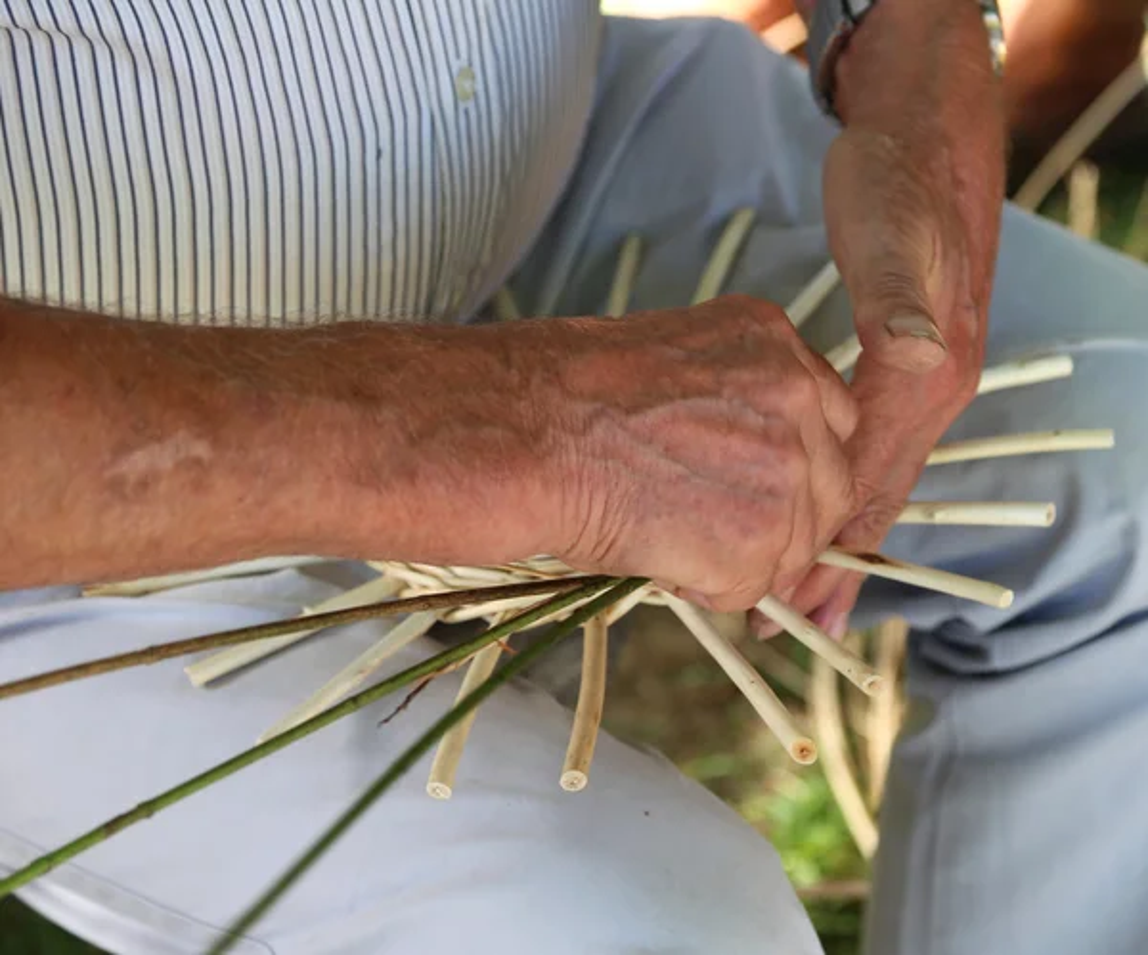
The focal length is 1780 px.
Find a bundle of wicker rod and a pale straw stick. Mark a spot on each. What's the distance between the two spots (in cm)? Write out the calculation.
Bundle of wicker rod: at (689, 615), depth ≈ 53.8 cm
Pale straw stick: at (198, 577), depth ≈ 55.5 cm
Offset in the image plane ≈ 15.3 cm
Depth offset = 55.5 - 53.8 = 1.7 cm
Total distance = √(offset in the image plane² + depth offset²) = √(15.3² + 1.7²) = 15.4 cm
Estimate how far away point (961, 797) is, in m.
0.564
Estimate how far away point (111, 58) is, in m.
0.506
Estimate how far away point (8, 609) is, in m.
0.540
